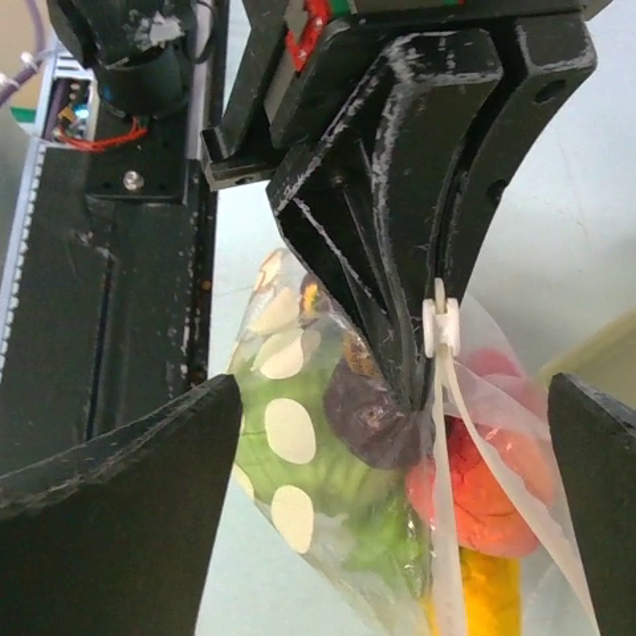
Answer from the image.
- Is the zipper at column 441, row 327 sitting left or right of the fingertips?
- Right.
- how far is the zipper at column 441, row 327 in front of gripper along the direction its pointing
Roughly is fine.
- 2 centimeters.
